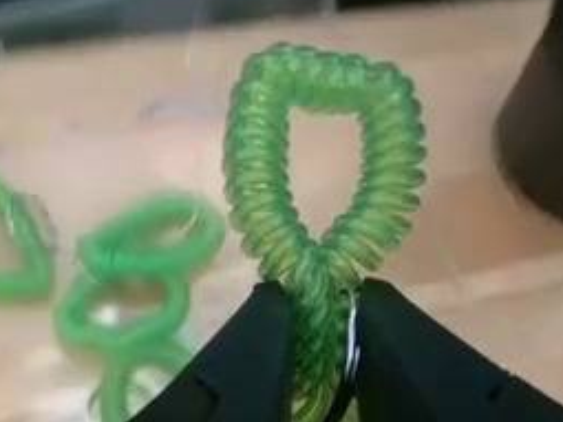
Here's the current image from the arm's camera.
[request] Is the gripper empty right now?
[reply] No, it's holding something.
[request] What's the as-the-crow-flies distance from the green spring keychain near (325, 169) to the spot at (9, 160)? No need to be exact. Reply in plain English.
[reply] Approximately 147 mm.
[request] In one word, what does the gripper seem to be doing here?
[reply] Grasping
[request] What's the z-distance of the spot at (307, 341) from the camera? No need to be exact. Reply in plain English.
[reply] Estimated at 100 mm.
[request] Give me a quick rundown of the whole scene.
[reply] Two dark gripper fingers are pinching a green coiled loop in the foreground. More green loops lie blurred on a pale, tan-pinkish surface to the left. A dark object is partly visible at the right edge.
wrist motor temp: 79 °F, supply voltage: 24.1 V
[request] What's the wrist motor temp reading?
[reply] The wrist motor temp is 79 °F.
